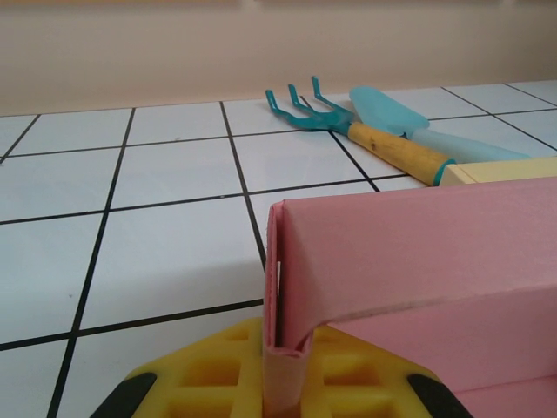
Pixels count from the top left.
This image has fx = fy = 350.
[INFO] depth separation the pink box at column 418, row 261 to the surface at column 33, row 41: 304 millimeters.
[INFO] lens-to-trowel at column 387, row 109 distance: 356 millimeters.
[INFO] measured distance the trowel at column 387, row 109 to the pink box at column 418, row 261: 328 millimeters.
[INFO] camera range to the surface at column 160, row 266: 200 millimeters.
[INFO] depth of the surface at column 158, row 27: 385 millimeters.
[INFO] camera range to the rake at column 300, row 109: 386 millimeters.
